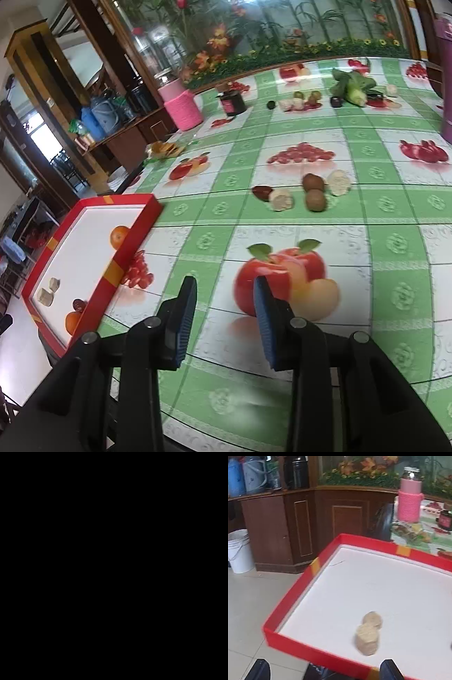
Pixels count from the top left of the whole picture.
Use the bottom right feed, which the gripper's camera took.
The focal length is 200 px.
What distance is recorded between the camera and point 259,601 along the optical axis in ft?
4.659

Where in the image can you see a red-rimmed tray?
(314, 646)

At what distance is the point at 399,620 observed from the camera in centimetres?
23.4

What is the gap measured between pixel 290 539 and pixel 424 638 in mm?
1480

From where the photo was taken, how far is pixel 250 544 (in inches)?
66.04

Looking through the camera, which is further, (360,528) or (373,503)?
(360,528)

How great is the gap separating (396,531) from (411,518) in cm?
14.5

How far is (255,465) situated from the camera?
1.292m

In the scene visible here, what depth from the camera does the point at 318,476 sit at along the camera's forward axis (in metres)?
1.447

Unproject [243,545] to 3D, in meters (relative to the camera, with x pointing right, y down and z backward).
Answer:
(-0.870, -0.238, -1.687)

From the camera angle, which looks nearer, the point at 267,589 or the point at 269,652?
the point at 269,652

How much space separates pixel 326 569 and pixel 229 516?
1912 millimetres

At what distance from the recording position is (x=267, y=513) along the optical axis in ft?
4.823

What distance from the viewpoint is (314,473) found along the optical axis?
141.7 cm

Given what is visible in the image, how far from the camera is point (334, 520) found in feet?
5.113

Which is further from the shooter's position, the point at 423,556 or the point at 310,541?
the point at 310,541

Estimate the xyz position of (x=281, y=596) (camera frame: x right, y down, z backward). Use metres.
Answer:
(-0.447, 0.210, -1.470)

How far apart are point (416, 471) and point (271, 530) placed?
4.177 feet
